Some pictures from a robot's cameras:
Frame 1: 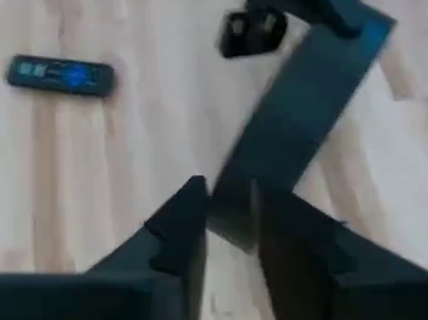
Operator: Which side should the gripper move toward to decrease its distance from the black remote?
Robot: left
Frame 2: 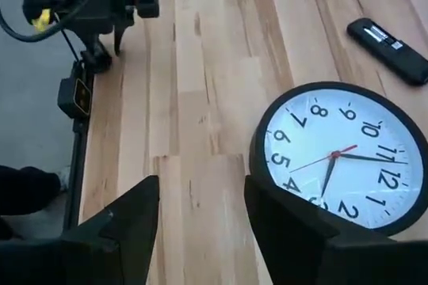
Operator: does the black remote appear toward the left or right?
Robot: right
